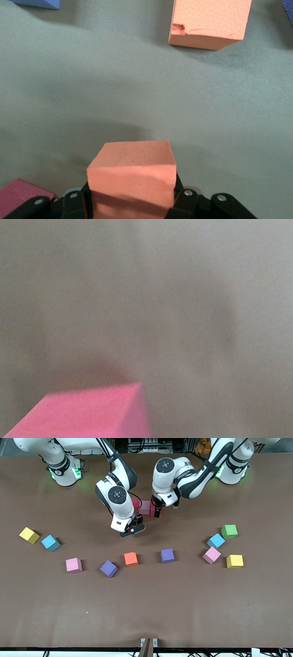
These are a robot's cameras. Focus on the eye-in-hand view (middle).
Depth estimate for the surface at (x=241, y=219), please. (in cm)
The surface at (x=241, y=219) sits about 20.8 cm away.

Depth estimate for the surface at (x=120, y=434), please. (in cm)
The surface at (x=120, y=434) sits about 17.4 cm away.

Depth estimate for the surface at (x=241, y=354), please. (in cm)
The surface at (x=241, y=354) sits about 22.1 cm away.

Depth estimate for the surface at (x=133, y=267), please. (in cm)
The surface at (x=133, y=267) sits about 22.1 cm away.

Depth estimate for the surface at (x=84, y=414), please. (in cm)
The surface at (x=84, y=414) sits about 19.8 cm away.

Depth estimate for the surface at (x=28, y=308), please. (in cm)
The surface at (x=28, y=308) sits about 23.5 cm away.

